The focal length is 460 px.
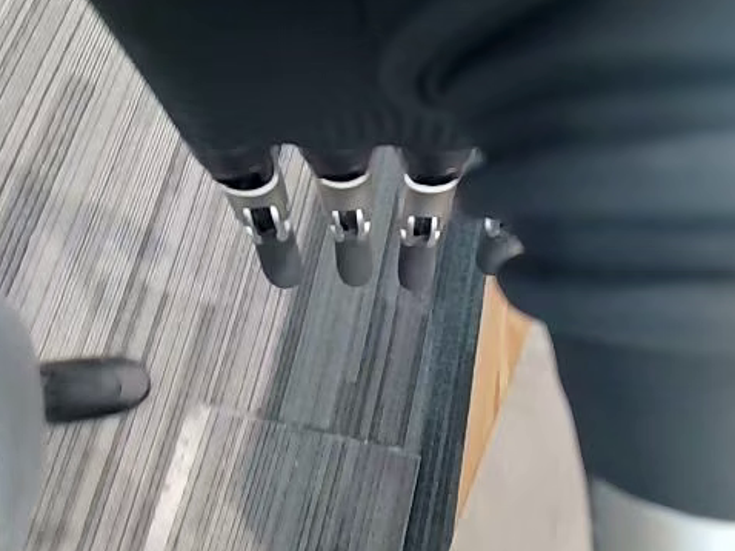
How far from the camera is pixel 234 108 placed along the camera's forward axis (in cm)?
8.2

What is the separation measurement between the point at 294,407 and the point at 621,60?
55.4 centimetres

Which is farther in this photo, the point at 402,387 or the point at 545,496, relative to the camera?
the point at 402,387

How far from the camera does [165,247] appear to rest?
0.54 metres

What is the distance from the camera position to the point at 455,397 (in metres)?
0.64

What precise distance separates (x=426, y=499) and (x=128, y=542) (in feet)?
1.16

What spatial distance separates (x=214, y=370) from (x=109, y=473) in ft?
0.48

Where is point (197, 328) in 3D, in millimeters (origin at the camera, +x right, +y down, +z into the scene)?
(-195, 62, 534)

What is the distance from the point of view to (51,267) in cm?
49.3

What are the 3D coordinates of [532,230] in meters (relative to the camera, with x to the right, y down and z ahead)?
(0.021, -0.006, 0.060)

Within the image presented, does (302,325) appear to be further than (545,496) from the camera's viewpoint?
Yes

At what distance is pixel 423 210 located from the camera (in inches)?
6.06

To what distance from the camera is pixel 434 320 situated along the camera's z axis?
649 mm

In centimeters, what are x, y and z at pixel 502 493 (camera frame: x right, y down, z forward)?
(8.5, 13.7, 28.3)

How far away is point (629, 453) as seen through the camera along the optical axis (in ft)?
0.20

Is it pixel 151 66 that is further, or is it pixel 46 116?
pixel 46 116

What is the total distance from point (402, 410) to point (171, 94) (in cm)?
57.3

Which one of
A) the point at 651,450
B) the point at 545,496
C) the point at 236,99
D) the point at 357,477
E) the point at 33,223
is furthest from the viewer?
the point at 357,477

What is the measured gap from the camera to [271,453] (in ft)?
1.77

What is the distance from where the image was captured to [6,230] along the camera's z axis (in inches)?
19.12

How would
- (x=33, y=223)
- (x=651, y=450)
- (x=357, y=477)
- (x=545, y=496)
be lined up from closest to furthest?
1. (x=651, y=450)
2. (x=545, y=496)
3. (x=33, y=223)
4. (x=357, y=477)

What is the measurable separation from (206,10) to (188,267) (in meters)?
0.52

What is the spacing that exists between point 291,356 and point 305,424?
0.09 meters
